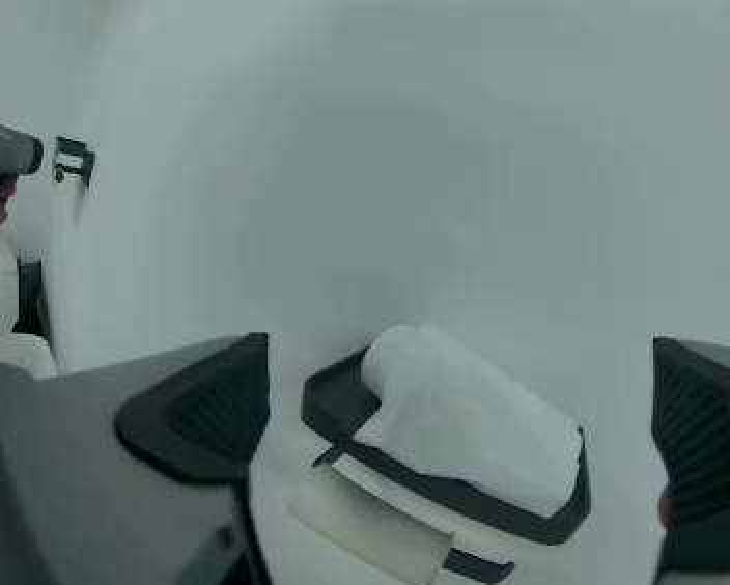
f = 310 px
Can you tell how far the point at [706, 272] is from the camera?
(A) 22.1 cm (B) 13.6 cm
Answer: B
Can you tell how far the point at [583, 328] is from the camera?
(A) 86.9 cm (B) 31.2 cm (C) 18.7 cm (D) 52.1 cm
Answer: C
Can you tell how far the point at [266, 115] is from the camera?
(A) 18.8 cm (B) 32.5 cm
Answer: B
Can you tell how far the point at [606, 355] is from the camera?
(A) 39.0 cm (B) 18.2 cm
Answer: B
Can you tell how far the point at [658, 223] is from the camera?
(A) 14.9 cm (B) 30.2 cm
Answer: A
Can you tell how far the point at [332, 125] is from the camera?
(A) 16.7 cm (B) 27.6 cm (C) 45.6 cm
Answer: B
